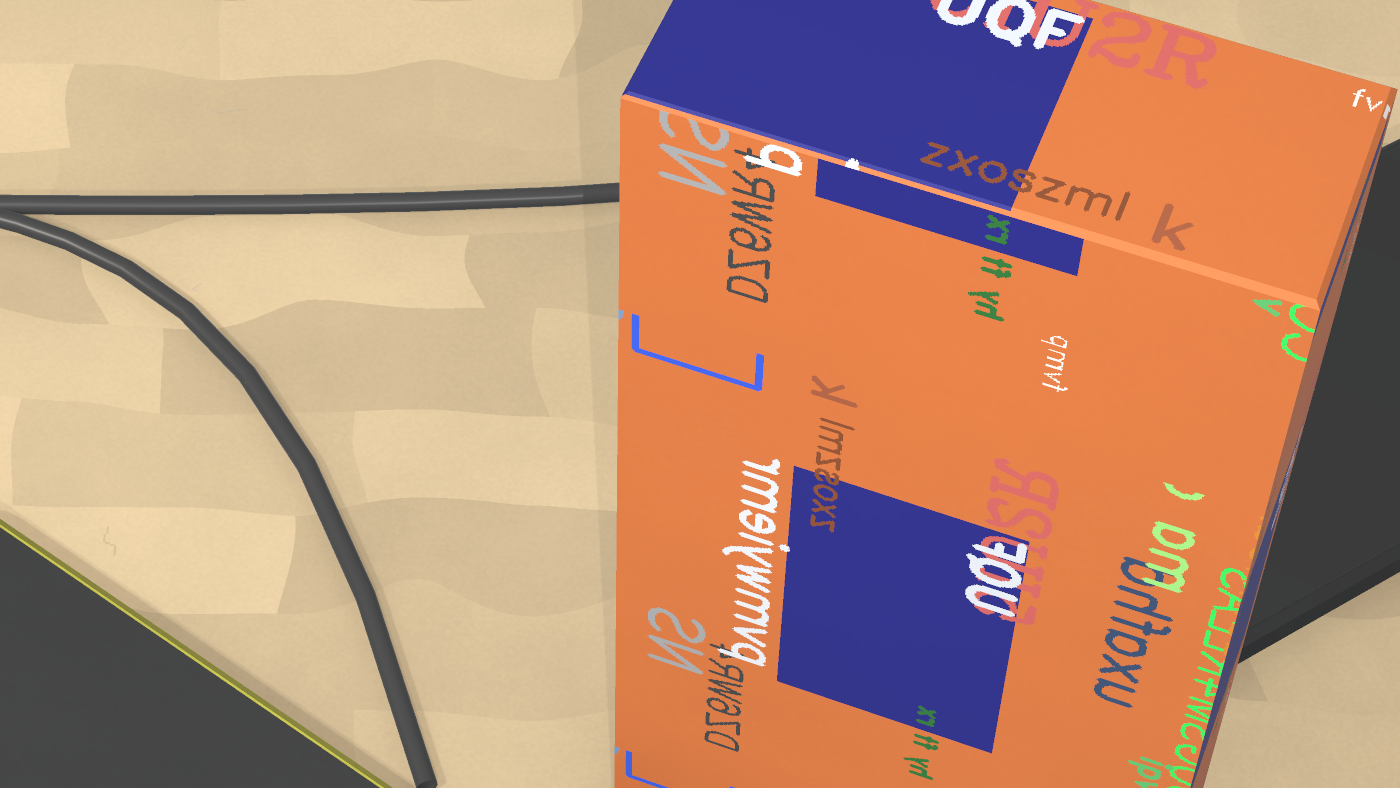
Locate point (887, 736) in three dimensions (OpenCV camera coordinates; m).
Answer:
(0.028, 0.050, 0.501)

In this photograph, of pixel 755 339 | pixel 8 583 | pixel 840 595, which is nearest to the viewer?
pixel 755 339

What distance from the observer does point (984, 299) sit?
0.42m

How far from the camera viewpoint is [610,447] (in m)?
0.60

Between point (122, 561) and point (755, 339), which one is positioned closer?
point (755, 339)

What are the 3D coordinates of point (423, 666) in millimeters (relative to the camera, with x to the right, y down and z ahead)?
(-46, 46, 573)

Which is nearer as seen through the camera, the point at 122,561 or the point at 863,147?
the point at 863,147

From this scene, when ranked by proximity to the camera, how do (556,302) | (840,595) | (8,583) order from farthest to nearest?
(556,302) > (8,583) > (840,595)

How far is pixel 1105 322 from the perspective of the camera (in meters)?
0.41

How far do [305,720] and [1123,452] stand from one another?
0.614 ft

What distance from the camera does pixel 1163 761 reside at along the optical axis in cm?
47.9

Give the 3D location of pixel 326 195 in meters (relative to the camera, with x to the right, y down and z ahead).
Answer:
(-0.069, -0.037, 0.630)

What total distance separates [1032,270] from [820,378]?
42mm

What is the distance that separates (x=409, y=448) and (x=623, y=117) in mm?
195

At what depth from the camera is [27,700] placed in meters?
0.56

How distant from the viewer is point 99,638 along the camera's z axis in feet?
1.85

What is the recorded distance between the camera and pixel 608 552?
23.13 inches

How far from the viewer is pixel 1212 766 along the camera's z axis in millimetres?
565

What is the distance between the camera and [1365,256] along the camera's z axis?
2.037ft

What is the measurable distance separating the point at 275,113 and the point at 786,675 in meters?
0.20

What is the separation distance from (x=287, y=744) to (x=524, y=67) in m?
0.16

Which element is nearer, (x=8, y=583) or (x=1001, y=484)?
(x=1001, y=484)

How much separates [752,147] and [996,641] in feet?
0.31
